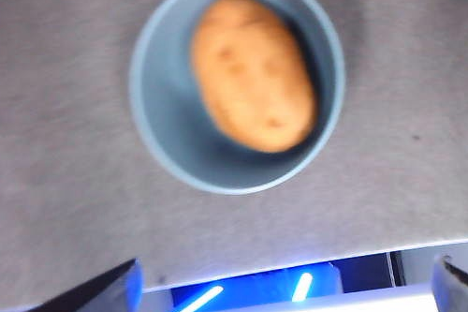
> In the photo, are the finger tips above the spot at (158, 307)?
yes
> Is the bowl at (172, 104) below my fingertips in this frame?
no
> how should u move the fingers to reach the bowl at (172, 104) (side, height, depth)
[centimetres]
7.5 centimetres left / 2.6 centimetres up / 15.2 centimetres forward
